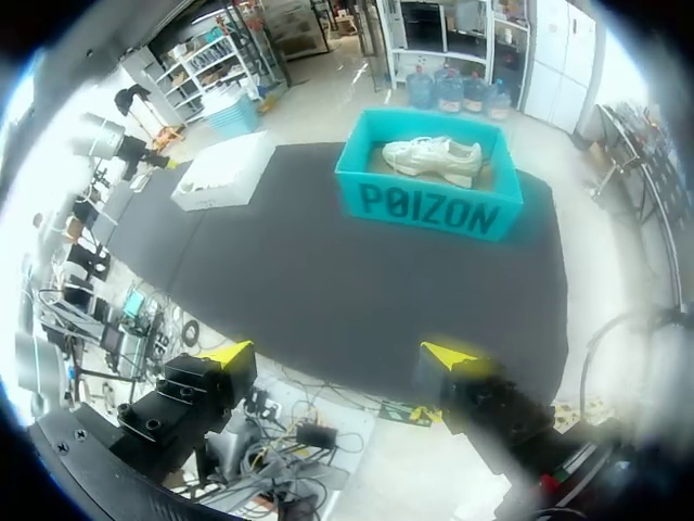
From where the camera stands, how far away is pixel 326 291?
0.523 meters

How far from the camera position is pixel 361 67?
270.8 cm

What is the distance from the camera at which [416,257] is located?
1.665 feet

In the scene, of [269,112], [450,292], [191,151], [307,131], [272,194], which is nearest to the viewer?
[450,292]

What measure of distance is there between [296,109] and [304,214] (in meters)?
2.611

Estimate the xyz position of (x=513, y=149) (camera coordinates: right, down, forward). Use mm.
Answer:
(1587, -1042, 1443)

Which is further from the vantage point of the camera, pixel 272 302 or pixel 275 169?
pixel 275 169

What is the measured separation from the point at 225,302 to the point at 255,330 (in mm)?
135

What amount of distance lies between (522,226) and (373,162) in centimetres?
47.3

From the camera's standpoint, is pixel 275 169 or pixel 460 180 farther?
pixel 275 169

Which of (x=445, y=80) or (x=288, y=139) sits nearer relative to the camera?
(x=445, y=80)

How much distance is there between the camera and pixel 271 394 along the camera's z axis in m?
1.030

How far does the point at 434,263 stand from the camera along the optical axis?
19.39 inches

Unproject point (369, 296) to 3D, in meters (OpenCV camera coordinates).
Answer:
(0.065, 0.073, 0.496)

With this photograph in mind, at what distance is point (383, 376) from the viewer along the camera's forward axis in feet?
1.383

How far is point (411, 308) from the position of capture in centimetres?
46.5

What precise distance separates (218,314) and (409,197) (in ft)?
1.864

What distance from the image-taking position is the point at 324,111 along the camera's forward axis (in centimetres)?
223.3

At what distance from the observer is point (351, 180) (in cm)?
46.5

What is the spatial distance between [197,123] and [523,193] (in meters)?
5.295

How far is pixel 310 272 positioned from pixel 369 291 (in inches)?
5.87

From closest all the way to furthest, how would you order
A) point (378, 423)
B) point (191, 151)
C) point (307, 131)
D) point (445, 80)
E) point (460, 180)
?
point (460, 180)
point (378, 423)
point (445, 80)
point (307, 131)
point (191, 151)

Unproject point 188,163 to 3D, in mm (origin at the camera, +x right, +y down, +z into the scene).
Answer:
(-868, -574, 1011)
